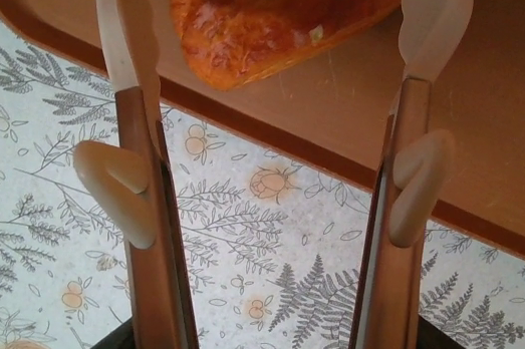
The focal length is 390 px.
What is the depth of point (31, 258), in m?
0.24
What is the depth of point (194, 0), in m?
0.15
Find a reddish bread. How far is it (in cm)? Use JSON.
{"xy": [273, 13], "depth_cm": 14.6}
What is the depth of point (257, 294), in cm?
23.6
